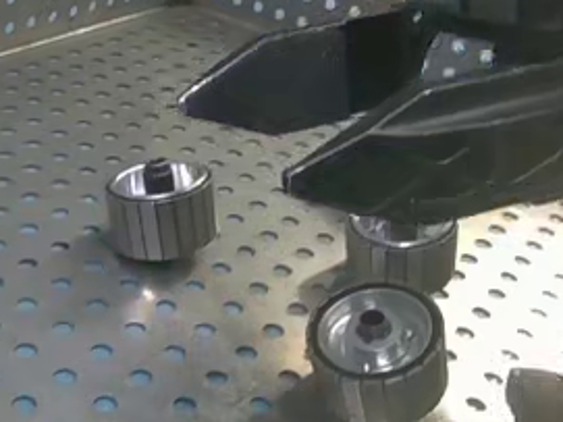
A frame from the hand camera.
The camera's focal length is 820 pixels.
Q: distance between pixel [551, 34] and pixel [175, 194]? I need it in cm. Roughly 11.3 cm.
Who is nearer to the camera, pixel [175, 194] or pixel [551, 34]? Pixel [551, 34].
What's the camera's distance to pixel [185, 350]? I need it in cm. Roughly 23.0 cm.
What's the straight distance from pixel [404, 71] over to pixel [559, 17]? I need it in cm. Roughly 5.1 cm.
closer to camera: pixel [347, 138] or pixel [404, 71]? Pixel [347, 138].
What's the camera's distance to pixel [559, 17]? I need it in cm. Roughly 20.9 cm.
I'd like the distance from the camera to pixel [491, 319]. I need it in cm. Roughly 28.0 cm.
